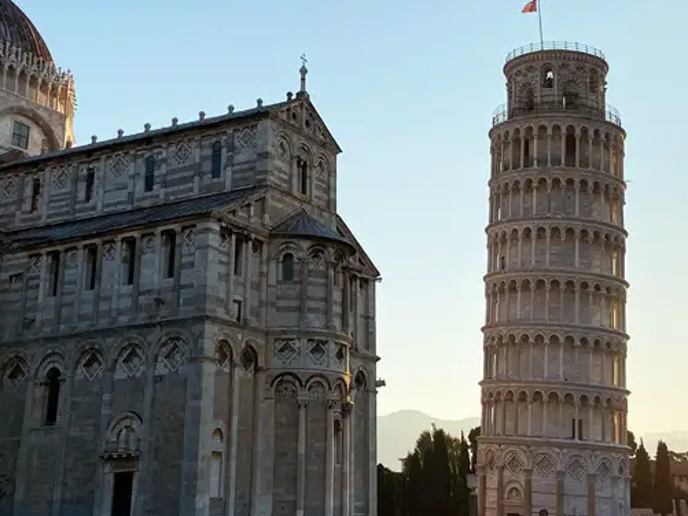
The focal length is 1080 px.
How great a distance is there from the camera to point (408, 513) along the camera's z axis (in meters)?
75.0

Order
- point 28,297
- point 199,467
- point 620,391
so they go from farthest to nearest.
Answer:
point 620,391 → point 28,297 → point 199,467

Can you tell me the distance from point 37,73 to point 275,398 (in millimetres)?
26356

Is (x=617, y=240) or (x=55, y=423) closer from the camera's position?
(x=55, y=423)

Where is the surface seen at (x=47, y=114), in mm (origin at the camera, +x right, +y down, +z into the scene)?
(-16151, -7853, 59402)

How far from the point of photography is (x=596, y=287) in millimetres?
75178

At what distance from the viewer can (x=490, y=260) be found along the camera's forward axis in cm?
7886

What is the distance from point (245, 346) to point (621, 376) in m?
41.2

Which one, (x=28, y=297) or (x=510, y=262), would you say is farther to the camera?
(x=510, y=262)

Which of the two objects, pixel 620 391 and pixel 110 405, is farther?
pixel 620 391

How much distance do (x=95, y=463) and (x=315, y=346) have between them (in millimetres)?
9538

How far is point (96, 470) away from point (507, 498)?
37436 millimetres

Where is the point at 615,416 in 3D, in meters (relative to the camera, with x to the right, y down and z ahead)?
(19.04, 11.10, 74.94)

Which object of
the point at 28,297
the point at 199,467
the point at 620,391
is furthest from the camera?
the point at 620,391

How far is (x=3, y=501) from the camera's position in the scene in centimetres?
4456

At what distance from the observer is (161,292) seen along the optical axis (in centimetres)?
4236

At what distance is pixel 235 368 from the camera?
138ft

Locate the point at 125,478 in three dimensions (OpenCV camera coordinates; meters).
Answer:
(-8.22, 8.31, 41.60)

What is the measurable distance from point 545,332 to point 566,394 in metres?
4.40

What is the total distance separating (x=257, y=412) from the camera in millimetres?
42800

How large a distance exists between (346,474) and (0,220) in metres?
21.1

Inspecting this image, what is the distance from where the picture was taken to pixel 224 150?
1816 inches

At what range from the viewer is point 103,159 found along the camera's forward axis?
49362mm
